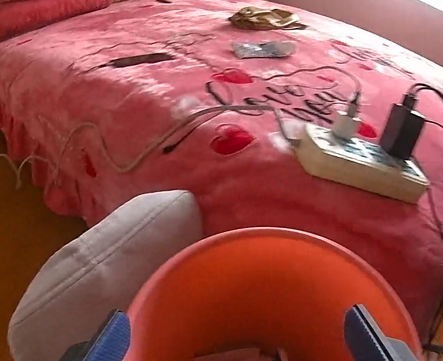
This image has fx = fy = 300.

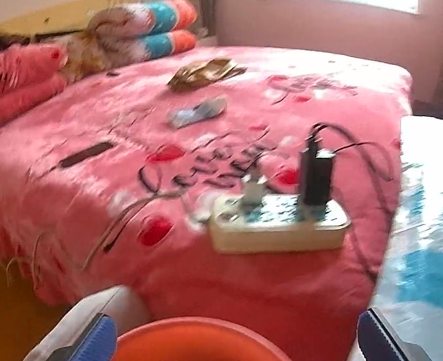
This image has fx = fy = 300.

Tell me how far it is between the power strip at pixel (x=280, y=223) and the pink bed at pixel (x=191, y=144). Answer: about 13.9 inches
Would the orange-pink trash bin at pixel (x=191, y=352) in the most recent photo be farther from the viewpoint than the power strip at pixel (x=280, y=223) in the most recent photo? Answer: no
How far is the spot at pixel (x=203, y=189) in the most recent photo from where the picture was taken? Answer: about 18.7 inches
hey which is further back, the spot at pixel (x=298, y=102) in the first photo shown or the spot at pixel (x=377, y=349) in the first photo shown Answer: the spot at pixel (x=298, y=102) in the first photo shown
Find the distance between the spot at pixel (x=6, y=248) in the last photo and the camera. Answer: about 29.1 inches
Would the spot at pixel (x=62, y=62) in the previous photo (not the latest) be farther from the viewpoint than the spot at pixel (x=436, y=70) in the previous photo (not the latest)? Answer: no
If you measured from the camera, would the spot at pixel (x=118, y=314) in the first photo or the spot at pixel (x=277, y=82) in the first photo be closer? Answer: the spot at pixel (x=118, y=314) in the first photo
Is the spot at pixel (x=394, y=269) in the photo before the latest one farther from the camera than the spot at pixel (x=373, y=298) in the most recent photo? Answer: yes
